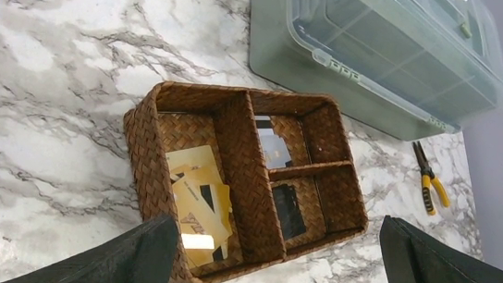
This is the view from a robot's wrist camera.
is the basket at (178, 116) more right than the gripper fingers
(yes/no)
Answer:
No.
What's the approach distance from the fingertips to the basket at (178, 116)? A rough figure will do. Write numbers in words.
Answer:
Two hundred forty-four millimetres.
